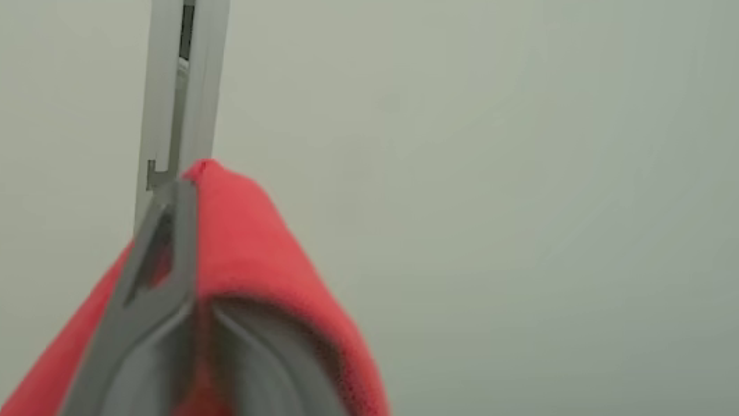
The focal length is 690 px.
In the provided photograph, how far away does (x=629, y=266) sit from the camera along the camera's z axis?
0.991 metres

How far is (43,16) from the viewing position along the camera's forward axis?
0.630 m

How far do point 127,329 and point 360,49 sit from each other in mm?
724

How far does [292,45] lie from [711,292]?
66.7 cm

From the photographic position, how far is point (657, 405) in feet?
3.520

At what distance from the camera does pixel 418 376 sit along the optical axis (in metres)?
0.917

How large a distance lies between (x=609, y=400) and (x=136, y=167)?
0.704 metres

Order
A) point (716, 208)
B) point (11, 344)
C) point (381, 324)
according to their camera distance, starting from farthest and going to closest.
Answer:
1. point (716, 208)
2. point (381, 324)
3. point (11, 344)

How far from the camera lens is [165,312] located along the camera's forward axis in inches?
3.21

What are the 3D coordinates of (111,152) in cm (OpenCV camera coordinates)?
(-27.3, -5.7, 69.6)

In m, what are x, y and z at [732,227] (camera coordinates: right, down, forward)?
(0.455, 0.020, 1.037)

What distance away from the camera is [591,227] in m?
0.953

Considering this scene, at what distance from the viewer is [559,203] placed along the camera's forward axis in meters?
0.925

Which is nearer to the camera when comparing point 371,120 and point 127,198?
point 127,198

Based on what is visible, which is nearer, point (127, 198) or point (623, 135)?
point (127, 198)

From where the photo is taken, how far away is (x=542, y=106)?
2.889ft

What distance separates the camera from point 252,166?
2.494ft

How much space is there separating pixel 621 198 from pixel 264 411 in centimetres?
94.0

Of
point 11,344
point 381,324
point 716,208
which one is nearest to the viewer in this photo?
point 11,344

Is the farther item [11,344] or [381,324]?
[381,324]

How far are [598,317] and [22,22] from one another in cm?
79.6

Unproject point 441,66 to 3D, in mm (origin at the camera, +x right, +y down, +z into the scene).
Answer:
(78, -162, 817)
